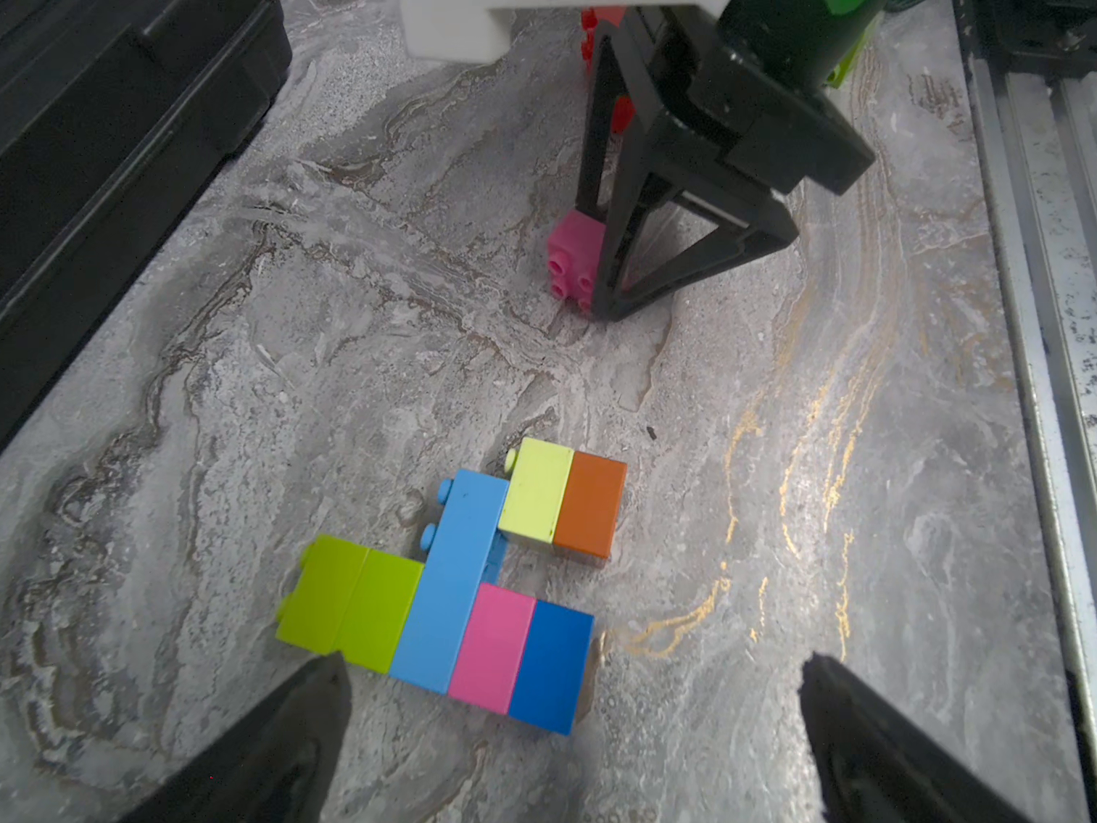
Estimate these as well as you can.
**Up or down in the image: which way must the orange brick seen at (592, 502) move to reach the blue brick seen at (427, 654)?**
Down.

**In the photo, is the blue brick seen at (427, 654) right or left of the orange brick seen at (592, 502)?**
Left.

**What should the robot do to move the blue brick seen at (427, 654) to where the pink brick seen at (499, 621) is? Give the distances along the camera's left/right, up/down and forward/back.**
0.022 m to the right, then 0.008 m up, then 0.003 m forward.

